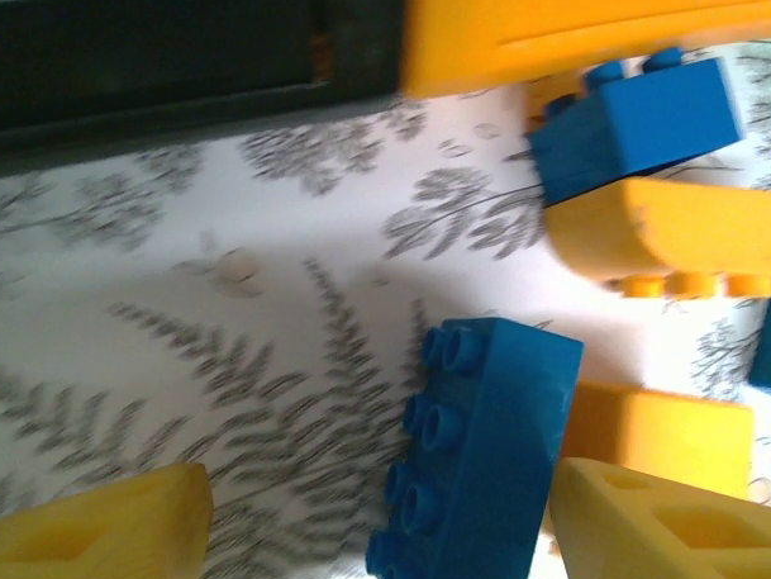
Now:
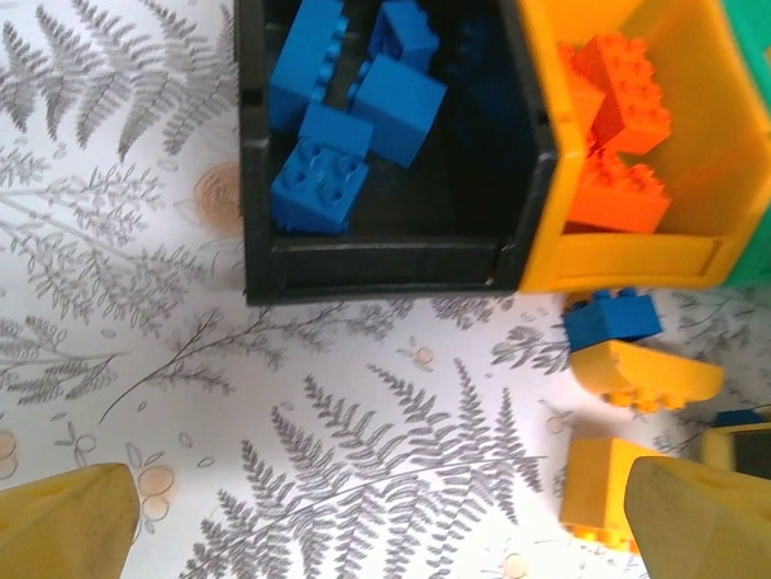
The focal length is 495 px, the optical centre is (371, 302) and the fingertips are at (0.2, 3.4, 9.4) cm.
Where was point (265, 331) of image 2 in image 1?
out of view
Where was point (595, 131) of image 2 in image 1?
out of view
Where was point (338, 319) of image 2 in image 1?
[30, 221]
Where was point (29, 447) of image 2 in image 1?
out of view
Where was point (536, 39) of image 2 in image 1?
out of view
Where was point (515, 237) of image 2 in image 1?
out of view
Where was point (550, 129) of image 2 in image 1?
out of view
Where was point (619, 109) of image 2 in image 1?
out of view
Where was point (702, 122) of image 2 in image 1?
out of view
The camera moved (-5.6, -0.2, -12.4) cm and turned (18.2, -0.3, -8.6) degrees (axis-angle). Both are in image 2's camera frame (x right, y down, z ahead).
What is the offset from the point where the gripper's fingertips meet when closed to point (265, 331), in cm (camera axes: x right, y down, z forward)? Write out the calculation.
Same point in image 1: out of view, so can't triangulate
Depth ≈ 22.0 cm
Right of the camera = (x - centre x) · depth / focal length = (265 - 371) · 22.0 / 495 = -4.7 cm
Down from the camera = (y - centre y) · depth / focal length = (331 - 302) · 22.0 / 495 = 1.3 cm
Offset = (right, down, depth) - fingertips = (-4.7, 1.3, 22.0) - (0.2, 3.4, 9.4) = (-4.9, -2.1, 12.6) cm
Between the fingers? no
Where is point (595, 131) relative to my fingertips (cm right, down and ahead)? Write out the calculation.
Same point in image 1: out of view, so can't triangulate
Depth ≈ 27.1 cm
Right of the camera ≈ 12.4 cm
Down from the camera ≈ -9.5 cm
Offset = (right, down, depth) - fingertips = (12.4, -9.5, 27.1) - (0.2, 3.4, 9.4) = (12.2, -12.9, 17.7) cm
Between the fingers? no
